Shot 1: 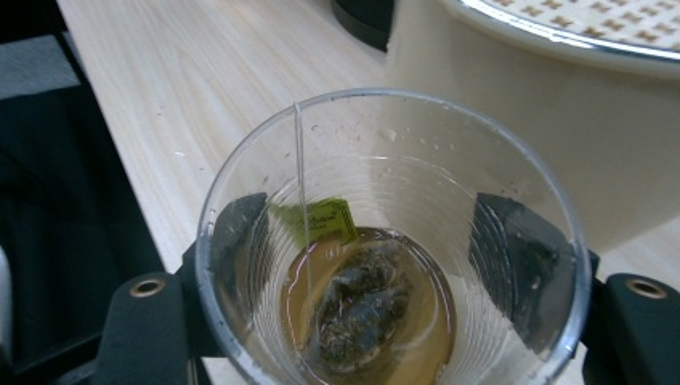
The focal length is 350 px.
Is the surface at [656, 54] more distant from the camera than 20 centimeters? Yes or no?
No
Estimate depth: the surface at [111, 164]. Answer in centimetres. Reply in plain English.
The surface at [111, 164] has a depth from the camera of 30 centimeters.
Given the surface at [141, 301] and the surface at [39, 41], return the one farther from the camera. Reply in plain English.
Comparing the surface at [39, 41] and the surface at [141, 301], the more distant object is the surface at [39, 41].
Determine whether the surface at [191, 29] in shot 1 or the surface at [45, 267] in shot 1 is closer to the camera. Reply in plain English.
The nearer to the camera, of the surface at [191, 29] in shot 1 and the surface at [45, 267] in shot 1, is the surface at [45, 267] in shot 1.
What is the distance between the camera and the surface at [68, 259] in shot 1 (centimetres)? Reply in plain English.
The range from the camera to the surface at [68, 259] in shot 1 is 23 centimeters.
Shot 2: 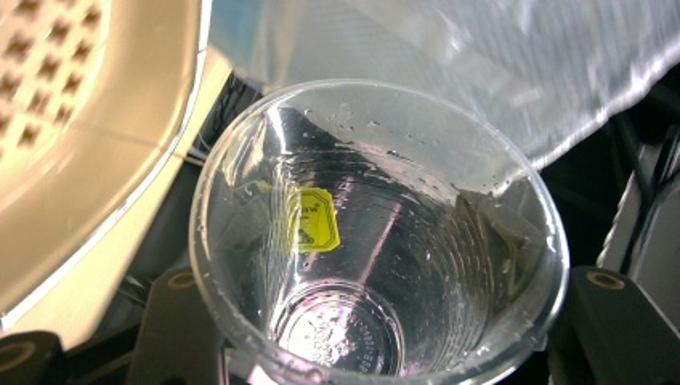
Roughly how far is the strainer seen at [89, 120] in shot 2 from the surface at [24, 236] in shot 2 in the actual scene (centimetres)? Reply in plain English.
The real-world distance between the strainer seen at [89, 120] in shot 2 and the surface at [24, 236] in shot 2 is approximately 4 centimeters.
